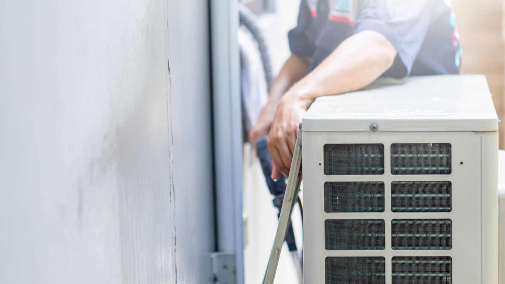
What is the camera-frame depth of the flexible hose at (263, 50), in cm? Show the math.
Edges: (240, 2), (272, 81)
Real span across the line of sight ≈ 19.5 cm
Span in pixels = sqrt((272 - 240)^2 + (81 - 2)^2) = 85 px
Focal length ≈ 1380 px
Depth = focal length * real span / span in pixels = 1380 * 19.5 / 85 = 316.6 cm
